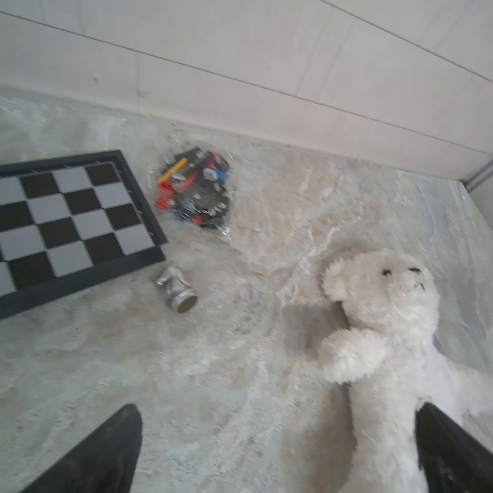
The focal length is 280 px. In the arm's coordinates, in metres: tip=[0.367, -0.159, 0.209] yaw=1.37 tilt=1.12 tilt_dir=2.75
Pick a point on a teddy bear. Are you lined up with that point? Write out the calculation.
Teddy bear: pixel (385, 356)
Spot straight below the gripper: (188, 453)
Gap right in the image ≈ 0.176 m
Gap up in the image ≈ 0.076 m
Image right, in the arm's axes = (cos(yaw), sin(yaw)) = (cos(1.37), sin(1.37)) = (0.199, 0.980)
Image up, in the arm's axes = (-sin(yaw), cos(yaw)) = (-0.980, 0.199)
Move = gap right × image right + gap up × image up = 0.176 × (0.199, 0.980) + 0.076 × (-0.980, 0.199) = (-0.039, 0.188) m
New position = tip + move = (0.367, -0.159) + (-0.039, 0.188) = (0.328, 0.029) m
Distance to move = √((-0.039)² + 0.188²) = 0.192 m
Lined up (within 0.02 m)? 0.192 ≥ 0.02, so no
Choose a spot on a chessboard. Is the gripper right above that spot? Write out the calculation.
Chessboard: pixel (5, 237)
Spot straight below the gripper: (188, 453)
Gap right in the image ≈ -0.181 m
Gap up in the image ≈ 0.140 m
Image right, in the arm's axes = (cos(yaw), sin(yaw)) = (cos(1.37), sin(1.37)) = (0.199, 0.980)
Image up, in the arm's axes = (-sin(yaw), cos(yaw)) = (-0.980, 0.199)
Move = gap right × image right + gap up × image up = -0.181 × (0.199, 0.980) + 0.140 × (-0.980, 0.199) = (-0.173, -0.150) m
New position = tip + move = (0.367, -0.159) + (-0.173, -0.150) = (0.194, -0.309) m
Distance to move = √((-0.173)² + (-0.150)²) = 0.229 m
Lined up (within 0.02 m)? 0.229 ≥ 0.02, so no
